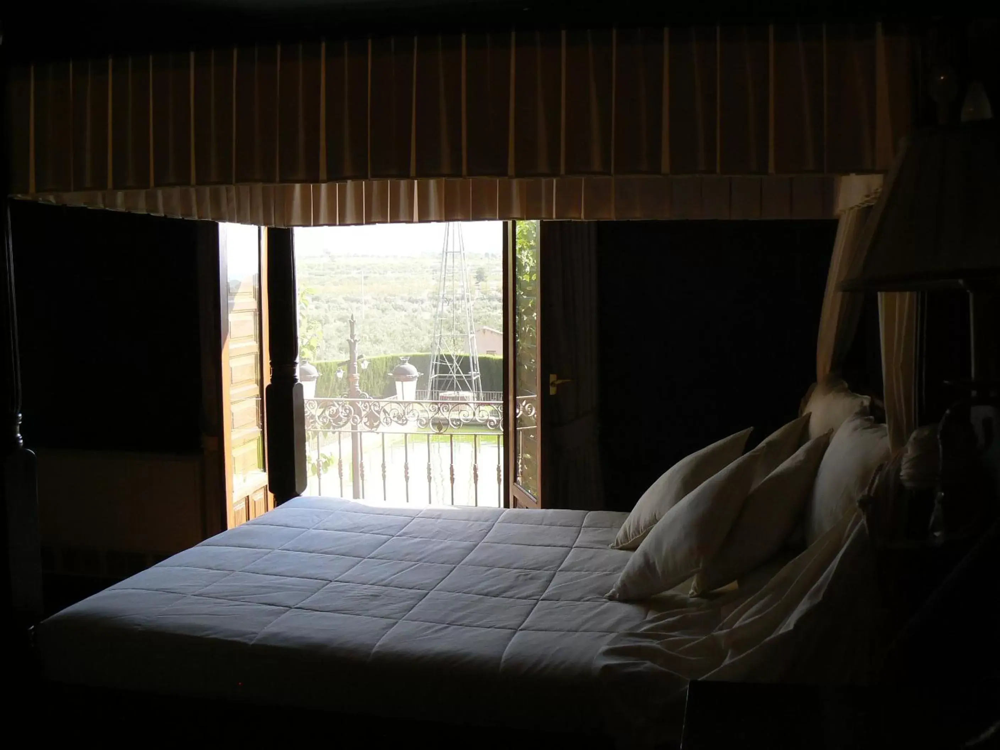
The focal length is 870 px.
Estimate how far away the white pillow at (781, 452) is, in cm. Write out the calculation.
Edges: (809, 414), (752, 489)
Real size ≈ 31.2 cm
Size in pixels = √((809 - 752)² + (489 - 414)²) = 94 px
Depth = focal length × real size / size in pixels = 870 × 31.2 / 94 = 288.8 cm
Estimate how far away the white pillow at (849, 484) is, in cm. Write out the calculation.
Edges: (884, 424), (805, 542)
Real size ≈ 36.4 cm
Size in pixels = √((884 - 805)² + (542 - 424)²) = 142 px
Depth = focal length × real size / size in pixels = 870 × 36.4 / 142 = 223.0 cm
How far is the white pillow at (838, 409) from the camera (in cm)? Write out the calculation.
Edges: (802, 415), (863, 395)
Real size ≈ 21.7 cm
Size in pixels = √((863 - 802)² + (415 - 395)²) = 64 px
Depth = focal length × real size / size in pixels = 870 × 21.7 / 64 = 295.0 cm
